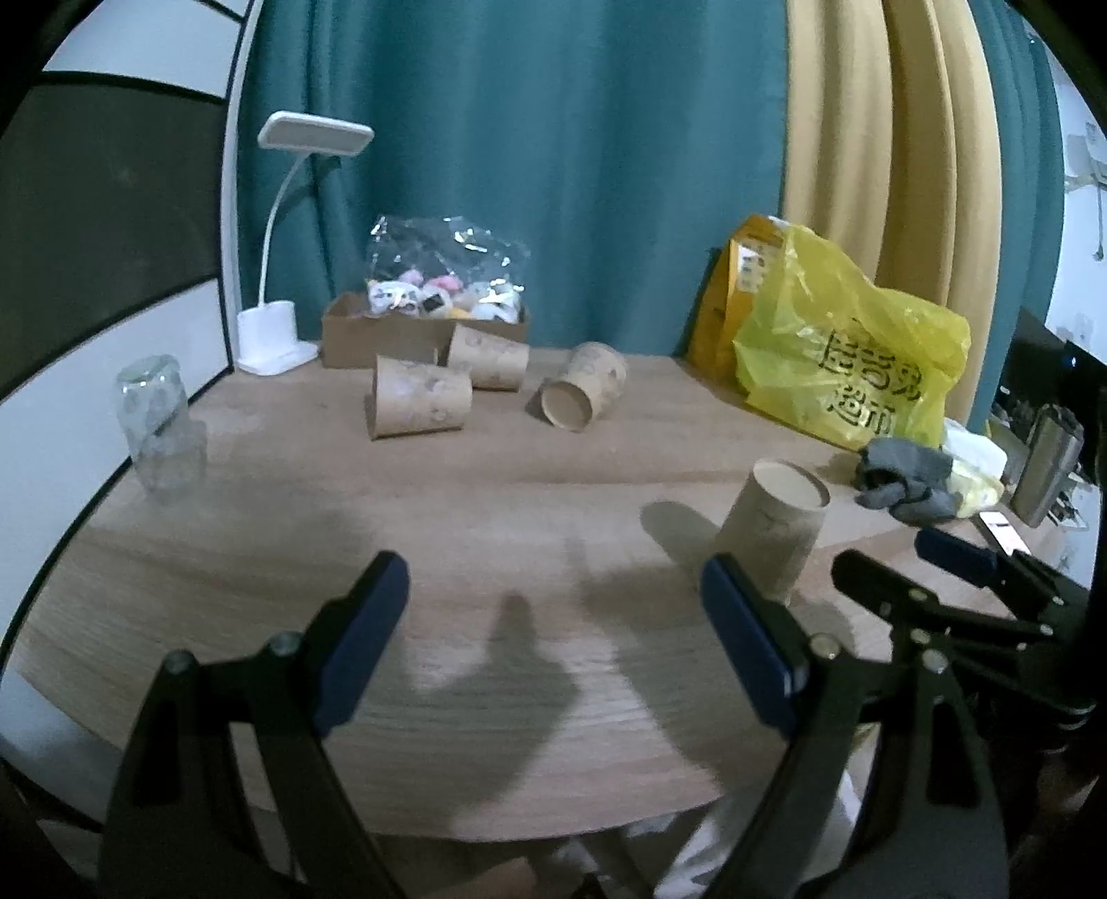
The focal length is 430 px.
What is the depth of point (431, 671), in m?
0.180
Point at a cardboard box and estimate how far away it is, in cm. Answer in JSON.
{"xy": [355, 338], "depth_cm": 45.9}
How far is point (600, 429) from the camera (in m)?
0.419
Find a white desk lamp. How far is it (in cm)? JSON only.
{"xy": [270, 348], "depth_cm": 45.8}
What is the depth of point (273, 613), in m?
0.184
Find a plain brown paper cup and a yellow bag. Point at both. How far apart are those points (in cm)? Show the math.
Plain brown paper cup: pixel (586, 388), depth ≈ 38.4 cm
Yellow bag: pixel (839, 357), depth ≈ 44.5 cm
Gap in the image plane ≈ 34.4 cm
Depth gap = 44.5 - 38.4 = 6.1 cm
Total distance = sqrt(gap in the image plane^2 + depth gap^2) = sqrt(34.4^2 + 6.1^2) = 34.9 cm
